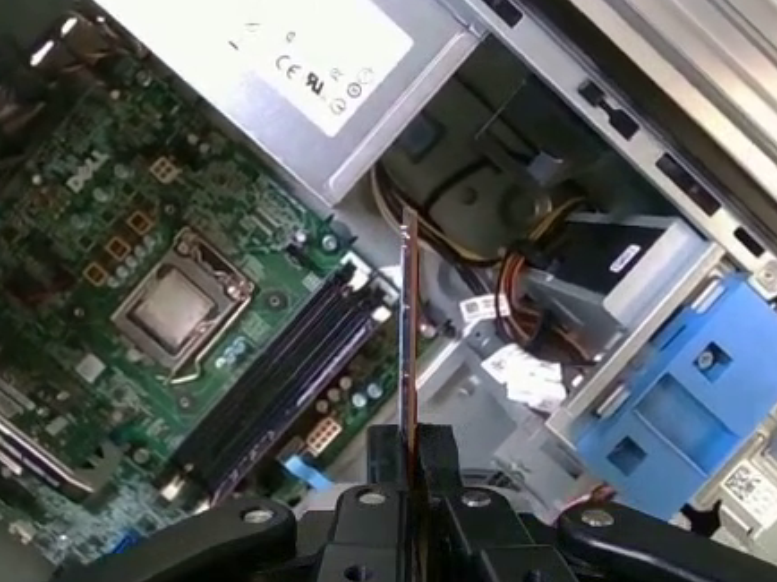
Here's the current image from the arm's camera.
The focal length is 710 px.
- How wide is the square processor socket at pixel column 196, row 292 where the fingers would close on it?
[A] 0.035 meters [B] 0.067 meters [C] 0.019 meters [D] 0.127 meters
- B
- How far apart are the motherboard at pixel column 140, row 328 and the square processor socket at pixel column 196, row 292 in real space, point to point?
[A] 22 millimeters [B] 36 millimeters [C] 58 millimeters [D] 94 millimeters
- B
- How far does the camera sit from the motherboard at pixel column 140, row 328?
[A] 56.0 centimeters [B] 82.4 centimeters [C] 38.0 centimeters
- C
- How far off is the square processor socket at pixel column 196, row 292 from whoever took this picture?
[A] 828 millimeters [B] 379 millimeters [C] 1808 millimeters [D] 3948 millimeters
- B
